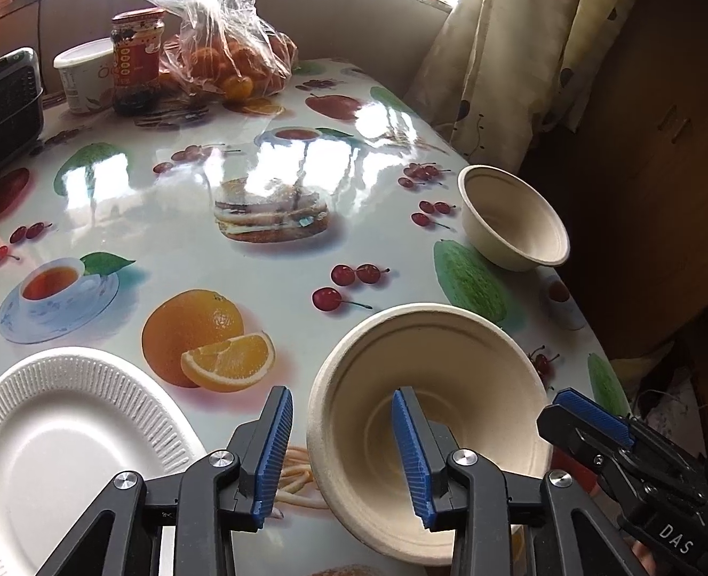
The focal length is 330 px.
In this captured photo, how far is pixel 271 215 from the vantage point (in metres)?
0.25

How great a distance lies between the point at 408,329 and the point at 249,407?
97 mm

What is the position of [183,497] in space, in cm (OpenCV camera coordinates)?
(-3.8, 4.7, 5.6)

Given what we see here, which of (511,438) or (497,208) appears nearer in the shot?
(511,438)

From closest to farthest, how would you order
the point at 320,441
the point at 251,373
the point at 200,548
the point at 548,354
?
the point at 200,548 → the point at 320,441 → the point at 251,373 → the point at 548,354

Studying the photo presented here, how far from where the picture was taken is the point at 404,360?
18.0 centimetres

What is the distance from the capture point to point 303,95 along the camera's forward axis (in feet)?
1.37

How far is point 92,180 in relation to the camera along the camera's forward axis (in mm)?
217

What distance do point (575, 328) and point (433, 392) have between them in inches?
8.30

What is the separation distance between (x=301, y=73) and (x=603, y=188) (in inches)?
32.77

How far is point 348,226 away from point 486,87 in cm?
44.0

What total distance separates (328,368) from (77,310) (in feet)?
0.56

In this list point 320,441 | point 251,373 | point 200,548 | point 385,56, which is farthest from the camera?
point 385,56

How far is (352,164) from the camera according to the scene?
328 millimetres

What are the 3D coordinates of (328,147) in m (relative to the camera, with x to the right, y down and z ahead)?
(-0.027, -0.155, 0.337)

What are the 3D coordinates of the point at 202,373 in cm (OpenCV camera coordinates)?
(-8.5, 4.7, 16.6)

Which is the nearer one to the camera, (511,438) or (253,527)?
(253,527)

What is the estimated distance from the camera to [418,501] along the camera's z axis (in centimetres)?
7.1

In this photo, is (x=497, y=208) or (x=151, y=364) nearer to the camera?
(x=151, y=364)

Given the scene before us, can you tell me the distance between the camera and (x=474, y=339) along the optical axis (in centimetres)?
17.6

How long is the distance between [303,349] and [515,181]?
286 millimetres

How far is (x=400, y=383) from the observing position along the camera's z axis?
0.608ft

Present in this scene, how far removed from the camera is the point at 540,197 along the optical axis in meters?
0.31
